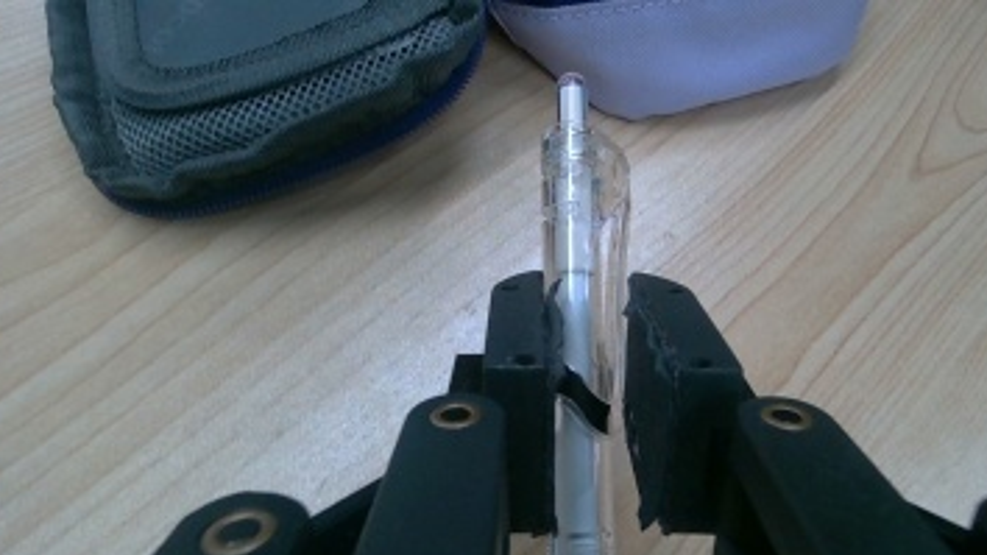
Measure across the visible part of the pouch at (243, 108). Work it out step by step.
Physical size ≈ 9.0 cm
Opposite edges: (57, 108), (441, 108)
Apparent size = 441 - 57 = 384 px
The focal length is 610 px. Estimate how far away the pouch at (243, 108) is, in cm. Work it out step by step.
Depth = focal length · physical size / apparent size = 610 · 9.0 / 384 = 14.3 cm
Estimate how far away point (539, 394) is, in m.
0.081
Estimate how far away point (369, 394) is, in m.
0.132
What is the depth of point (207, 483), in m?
0.121
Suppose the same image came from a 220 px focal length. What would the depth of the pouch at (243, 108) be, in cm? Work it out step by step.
Depth = focal length · physical size / apparent size = 220 · 9.0 / 384 = 5.2 cm
